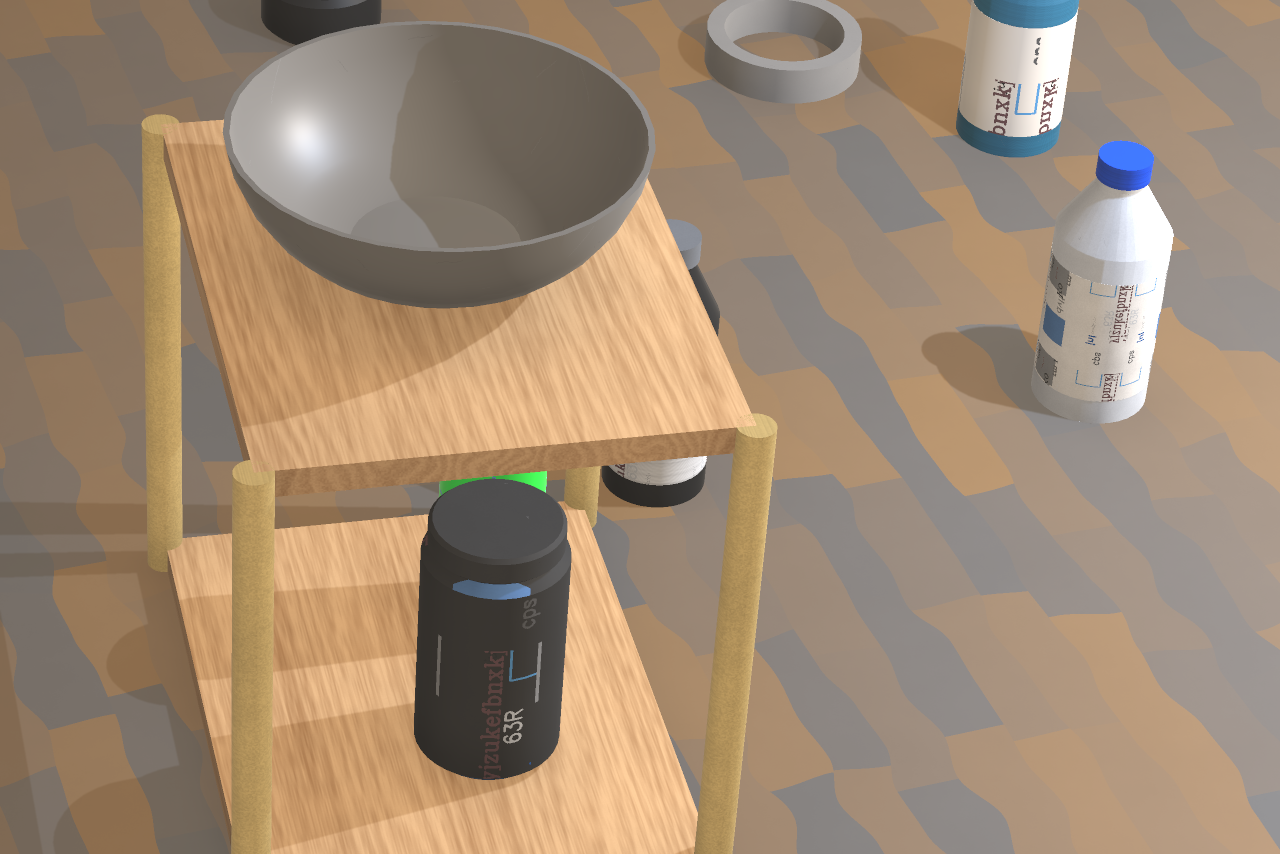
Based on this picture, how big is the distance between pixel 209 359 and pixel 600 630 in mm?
324

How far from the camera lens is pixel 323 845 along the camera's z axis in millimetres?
1835

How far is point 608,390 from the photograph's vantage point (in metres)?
1.712

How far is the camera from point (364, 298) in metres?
1.757

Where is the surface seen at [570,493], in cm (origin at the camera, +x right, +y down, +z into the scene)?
(-3.7, 3.5, 205.2)

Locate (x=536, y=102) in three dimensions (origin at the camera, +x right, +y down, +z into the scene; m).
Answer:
(-0.049, -0.153, 1.830)

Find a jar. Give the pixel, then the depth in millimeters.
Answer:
[492,629], 1816 millimeters

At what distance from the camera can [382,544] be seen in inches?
79.59

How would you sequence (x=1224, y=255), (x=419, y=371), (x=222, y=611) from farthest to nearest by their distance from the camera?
(x=1224, y=255)
(x=222, y=611)
(x=419, y=371)

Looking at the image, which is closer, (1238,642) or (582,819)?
(582,819)

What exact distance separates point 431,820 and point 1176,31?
3.036ft

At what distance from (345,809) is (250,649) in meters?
0.186

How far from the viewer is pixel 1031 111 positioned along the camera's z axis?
2375 mm

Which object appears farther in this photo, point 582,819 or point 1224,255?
point 1224,255

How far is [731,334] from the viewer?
2.220 m

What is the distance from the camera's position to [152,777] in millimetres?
1886

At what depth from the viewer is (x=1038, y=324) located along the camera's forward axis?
2248 mm

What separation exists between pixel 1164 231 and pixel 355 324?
0.566 m
